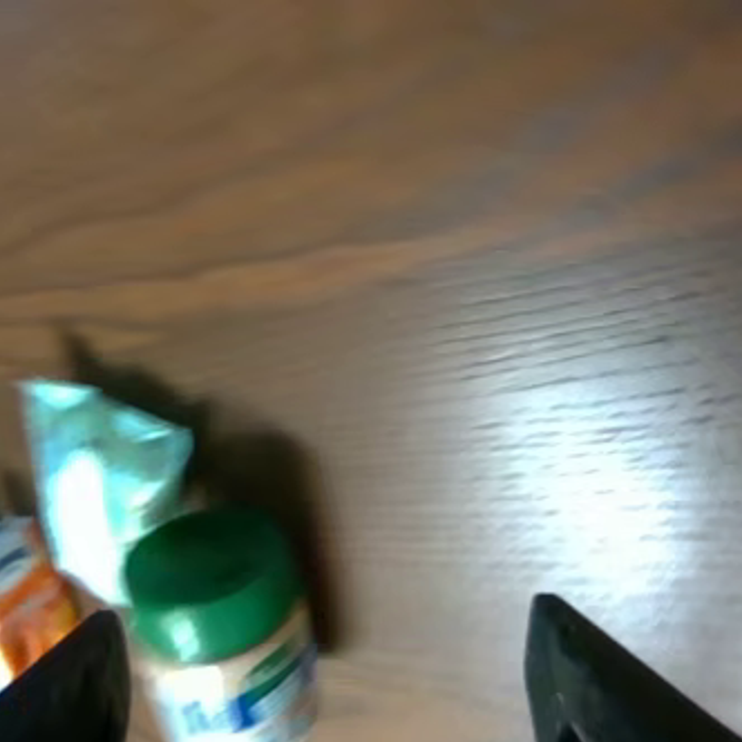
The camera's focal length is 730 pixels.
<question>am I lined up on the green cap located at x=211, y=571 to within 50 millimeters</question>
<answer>no</answer>
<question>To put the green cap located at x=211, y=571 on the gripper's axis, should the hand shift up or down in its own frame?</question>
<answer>down</answer>
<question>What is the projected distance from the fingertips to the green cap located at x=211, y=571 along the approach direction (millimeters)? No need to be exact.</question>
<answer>141 millimeters</answer>
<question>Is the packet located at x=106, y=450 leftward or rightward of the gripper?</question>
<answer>left</answer>
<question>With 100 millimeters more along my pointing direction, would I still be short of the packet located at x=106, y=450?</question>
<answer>yes</answer>
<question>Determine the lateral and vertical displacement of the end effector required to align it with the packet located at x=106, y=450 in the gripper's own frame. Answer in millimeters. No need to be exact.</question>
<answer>left 83 millimeters; down 68 millimeters</answer>
